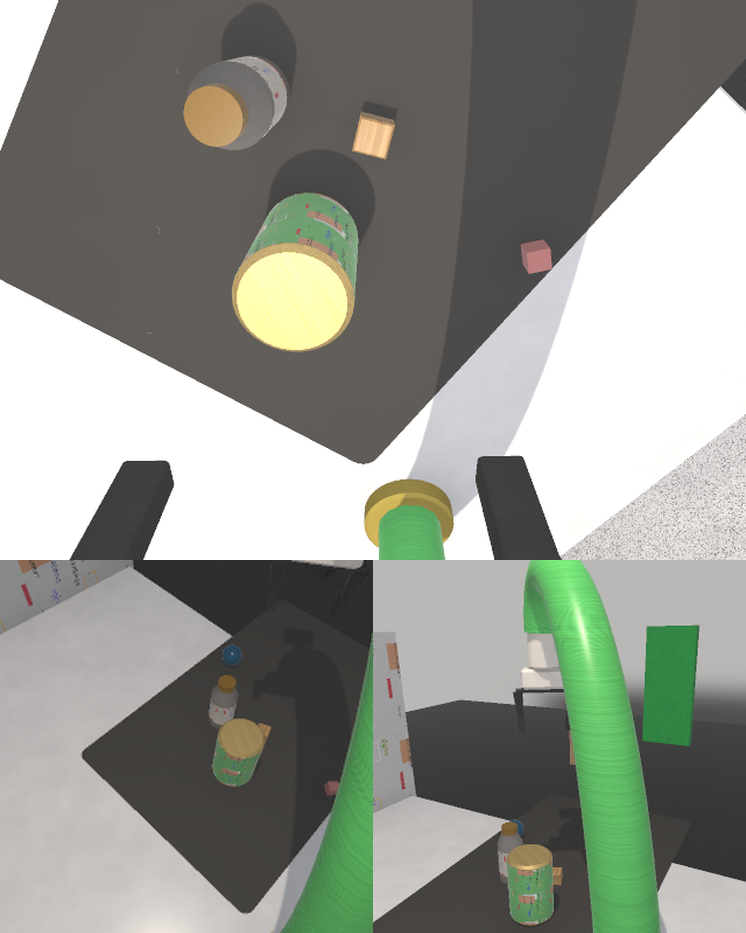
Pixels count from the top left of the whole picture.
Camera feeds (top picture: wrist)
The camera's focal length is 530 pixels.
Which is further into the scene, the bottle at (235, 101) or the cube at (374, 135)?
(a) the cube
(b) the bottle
a
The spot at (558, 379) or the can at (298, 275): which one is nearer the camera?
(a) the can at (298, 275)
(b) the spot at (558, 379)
a
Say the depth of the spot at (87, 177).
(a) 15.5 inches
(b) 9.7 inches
a
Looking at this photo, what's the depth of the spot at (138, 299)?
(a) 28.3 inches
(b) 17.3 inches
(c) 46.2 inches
b
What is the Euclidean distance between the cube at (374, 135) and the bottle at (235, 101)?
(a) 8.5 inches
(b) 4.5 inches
b
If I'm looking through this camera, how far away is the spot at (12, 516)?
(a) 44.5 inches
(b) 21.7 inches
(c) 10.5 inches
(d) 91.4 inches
b
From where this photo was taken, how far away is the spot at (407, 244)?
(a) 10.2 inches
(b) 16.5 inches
b
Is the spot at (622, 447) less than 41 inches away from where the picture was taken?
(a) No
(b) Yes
b
